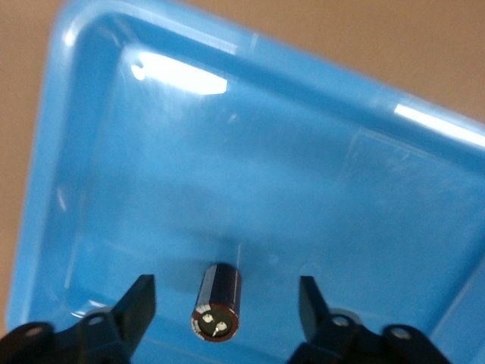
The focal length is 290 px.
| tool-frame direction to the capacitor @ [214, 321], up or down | down |
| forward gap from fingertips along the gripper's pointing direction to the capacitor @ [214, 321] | 0.013m |
